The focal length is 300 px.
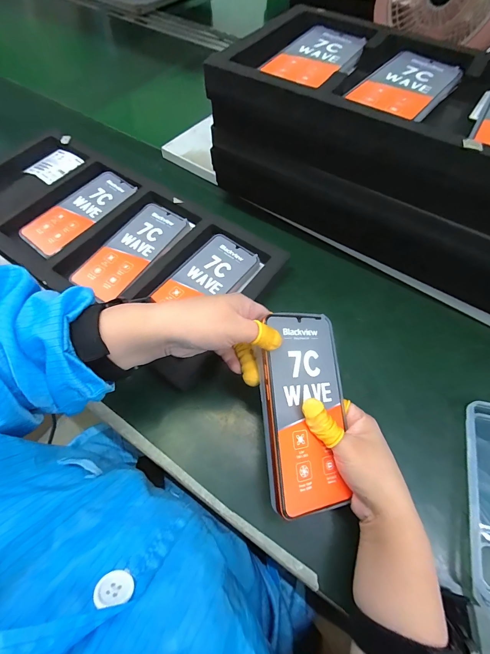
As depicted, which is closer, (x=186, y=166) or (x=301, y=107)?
(x=301, y=107)

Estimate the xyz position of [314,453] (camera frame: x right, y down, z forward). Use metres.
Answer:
(0.058, 0.106, 0.250)

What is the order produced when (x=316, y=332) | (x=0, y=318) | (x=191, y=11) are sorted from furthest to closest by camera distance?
(x=191, y=11)
(x=316, y=332)
(x=0, y=318)

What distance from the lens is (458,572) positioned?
267mm

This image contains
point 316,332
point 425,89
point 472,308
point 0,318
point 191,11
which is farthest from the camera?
point 191,11

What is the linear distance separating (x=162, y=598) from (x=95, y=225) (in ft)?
1.38

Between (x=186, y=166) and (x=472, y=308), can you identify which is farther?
(x=186, y=166)

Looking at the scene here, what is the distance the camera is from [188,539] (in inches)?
8.08

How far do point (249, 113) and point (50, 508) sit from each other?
15.21 inches

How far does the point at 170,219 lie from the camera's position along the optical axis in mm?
429

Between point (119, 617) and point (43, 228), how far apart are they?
0.45 m

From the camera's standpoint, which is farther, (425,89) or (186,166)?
(186,166)

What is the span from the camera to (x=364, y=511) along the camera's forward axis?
0.786ft

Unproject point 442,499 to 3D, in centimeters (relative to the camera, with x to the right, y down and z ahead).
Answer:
(19.3, 16.8, 29.0)

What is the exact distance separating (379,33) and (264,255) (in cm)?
29.2

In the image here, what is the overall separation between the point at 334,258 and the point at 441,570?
35.8cm

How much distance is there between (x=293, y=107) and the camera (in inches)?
11.36

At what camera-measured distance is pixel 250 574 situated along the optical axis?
301 mm

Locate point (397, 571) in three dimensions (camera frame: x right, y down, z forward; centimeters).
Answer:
(10.6, 16.9, 20.6)

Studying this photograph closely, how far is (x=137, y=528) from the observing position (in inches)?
7.67

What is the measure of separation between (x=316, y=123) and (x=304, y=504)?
0.34 meters

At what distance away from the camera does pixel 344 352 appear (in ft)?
1.15

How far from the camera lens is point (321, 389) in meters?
0.27
